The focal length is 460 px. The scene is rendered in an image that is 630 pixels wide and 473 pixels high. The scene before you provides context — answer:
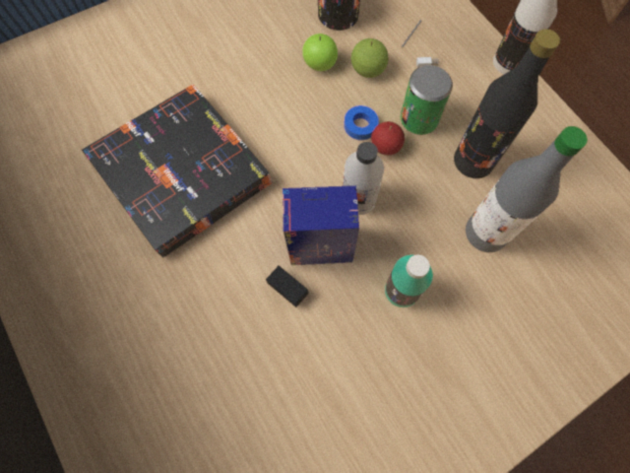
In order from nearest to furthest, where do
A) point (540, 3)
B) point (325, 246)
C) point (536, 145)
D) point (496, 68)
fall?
point (325, 246) < point (540, 3) < point (536, 145) < point (496, 68)

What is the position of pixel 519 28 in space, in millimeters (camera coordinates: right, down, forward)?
(365, -372, 804)

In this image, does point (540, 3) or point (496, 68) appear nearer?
point (540, 3)

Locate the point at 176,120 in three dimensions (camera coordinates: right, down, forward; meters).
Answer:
(-0.239, -0.201, 0.826)

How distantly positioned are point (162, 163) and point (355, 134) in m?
0.337

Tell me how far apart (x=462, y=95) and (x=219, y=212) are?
51.5cm

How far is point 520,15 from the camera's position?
78.9cm

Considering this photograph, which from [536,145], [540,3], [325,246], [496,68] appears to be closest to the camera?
[325,246]

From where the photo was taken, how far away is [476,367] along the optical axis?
0.710m

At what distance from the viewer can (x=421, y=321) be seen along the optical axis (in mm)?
737

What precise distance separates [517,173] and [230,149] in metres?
0.465

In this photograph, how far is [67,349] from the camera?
73.4 cm

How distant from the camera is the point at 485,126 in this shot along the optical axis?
2.275ft

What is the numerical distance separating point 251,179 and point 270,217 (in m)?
0.071

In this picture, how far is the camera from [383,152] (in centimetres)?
81.4

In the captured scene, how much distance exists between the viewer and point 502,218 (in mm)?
655

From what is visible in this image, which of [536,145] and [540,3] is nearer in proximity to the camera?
[540,3]

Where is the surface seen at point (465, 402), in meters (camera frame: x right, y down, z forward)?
(0.229, 0.253, 0.692)

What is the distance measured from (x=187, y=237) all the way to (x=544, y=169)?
0.549m

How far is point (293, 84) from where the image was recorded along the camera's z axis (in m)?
0.901

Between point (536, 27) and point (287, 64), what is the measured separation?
1.511ft

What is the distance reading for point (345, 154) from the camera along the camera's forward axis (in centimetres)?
84.6
